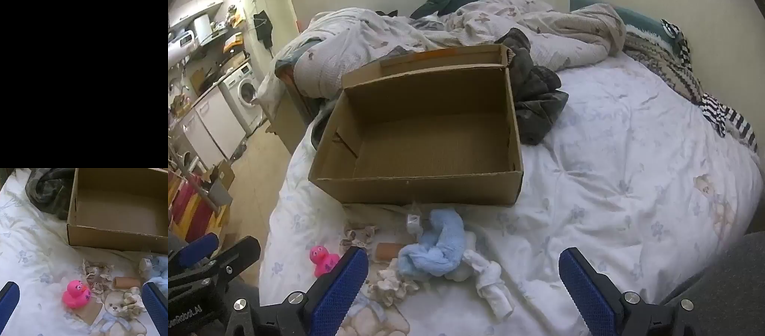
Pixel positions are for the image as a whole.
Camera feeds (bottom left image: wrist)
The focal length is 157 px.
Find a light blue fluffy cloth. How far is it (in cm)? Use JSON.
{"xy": [166, 272], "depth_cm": 26.0}
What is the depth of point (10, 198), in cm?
44.2
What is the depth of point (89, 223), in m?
0.374
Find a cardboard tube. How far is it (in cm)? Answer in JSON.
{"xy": [126, 282], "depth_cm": 28.0}
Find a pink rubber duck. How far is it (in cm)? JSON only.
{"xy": [75, 294], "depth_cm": 23.5}
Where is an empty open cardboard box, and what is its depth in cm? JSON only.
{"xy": [133, 240], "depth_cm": 28.2}
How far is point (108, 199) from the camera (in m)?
0.410
